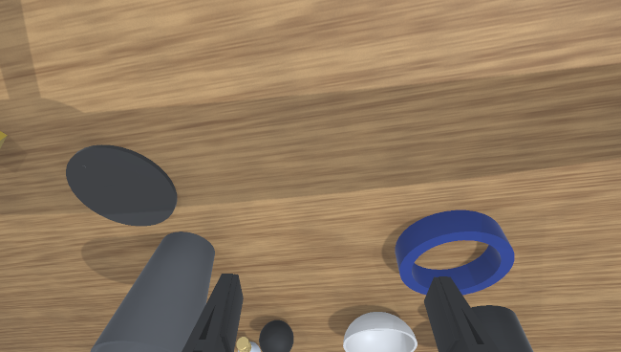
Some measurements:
Query: Ranking the ball @ (276,338) and the point at (191,26) by distance from the camera, which comes out farther? Format: JSON
Result: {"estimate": "ball @ (276,338)"}
Query: the depth at the bowl @ (379,339) (centimeters)? No need to be exact. Format: JSON
Result: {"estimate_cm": 42}
Query: Please compare the point at (411,204) and the point at (255,333) and say which is nearer to the camera. Format: JSON
Result: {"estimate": "point at (411,204)"}
Query: Which one's nearer, the point at (18,266) or the cup @ (157,311)? Format: JSON
Result: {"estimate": "cup @ (157,311)"}
Query: How far is the coaster @ (121,185) located from the bowl @ (379,339) (centimeters)? No need to be exact. Format: JSON
Result: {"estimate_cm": 35}
Query: camera to the point at (431,186) longer than camera to the point at (228,255)? Format: JSON
Result: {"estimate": false}
Query: Can you tell how far the point at (58,36) is from the camera (centimeters)? No need to be exact. Format: JSON
Result: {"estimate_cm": 20}
